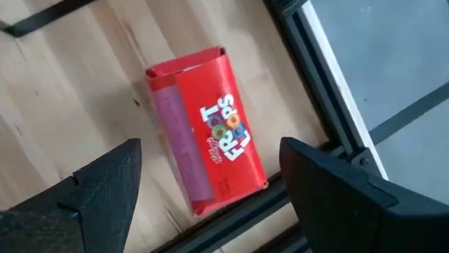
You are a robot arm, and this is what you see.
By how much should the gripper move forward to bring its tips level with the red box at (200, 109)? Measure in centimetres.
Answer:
2.7 cm
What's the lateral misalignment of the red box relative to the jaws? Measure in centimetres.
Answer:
Left 0.4 cm
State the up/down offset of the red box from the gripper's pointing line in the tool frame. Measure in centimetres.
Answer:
Up 0.5 cm
